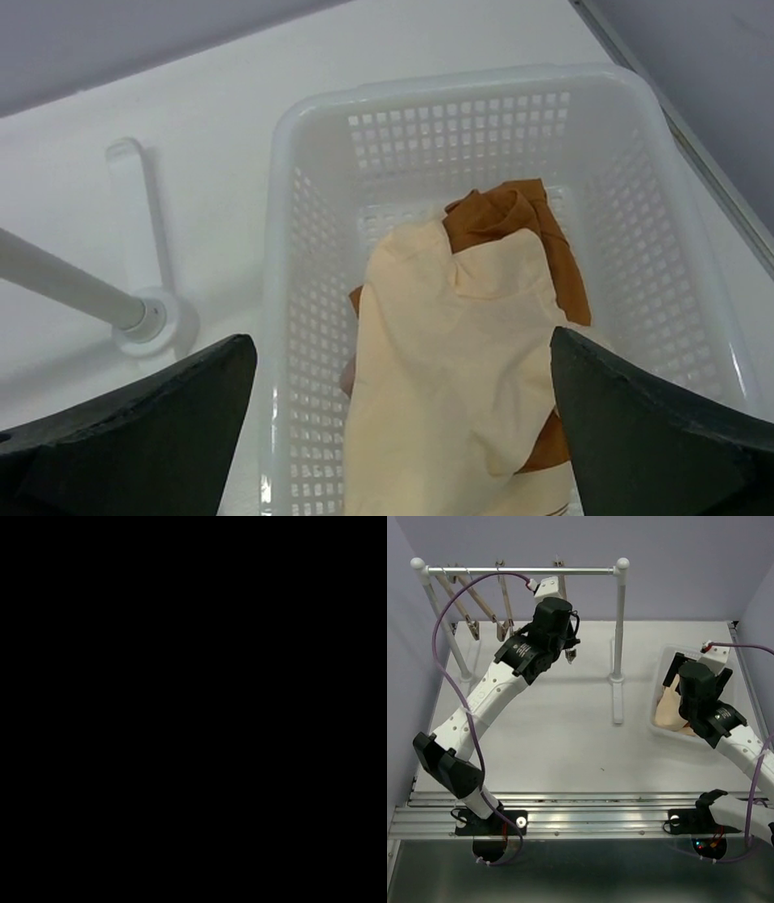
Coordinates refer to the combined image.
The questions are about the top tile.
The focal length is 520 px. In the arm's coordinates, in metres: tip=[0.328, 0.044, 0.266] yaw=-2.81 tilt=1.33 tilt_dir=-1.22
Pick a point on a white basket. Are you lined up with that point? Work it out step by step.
White basket: pixel (430, 106)
Spot straight below the gripper: (436, 438)
Offset right in the image ≈ 0.002 m
Offset up in the image ≈ 0.225 m
Image right, in the arm's axes = (cos(yaw), sin(yaw)) = (cos(-2.81), sin(-2.81)) = (-0.946, -0.326)
Image up, in the arm's axes = (-sin(yaw), cos(yaw)) = (0.326, -0.946)
Move = offset right * image right + offset up * image up = 0.002 * (-0.946, -0.326) + 0.225 * (0.326, -0.946) = (0.071, -0.214) m
Goal = tip + move = (0.328, 0.044) + (0.071, -0.214) = (0.399, -0.170) m
Length of the move = sqrt(0.071^2 + (-0.214)^2) = 0.225 m
Lined up (within 0.02 m)? 0.225 >= 0.02, so no
